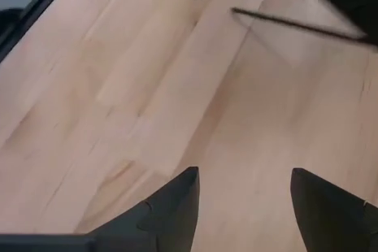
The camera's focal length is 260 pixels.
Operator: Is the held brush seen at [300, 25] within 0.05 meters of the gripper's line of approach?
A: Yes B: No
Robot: B
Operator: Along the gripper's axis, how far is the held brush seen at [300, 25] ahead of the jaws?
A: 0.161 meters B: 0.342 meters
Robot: A
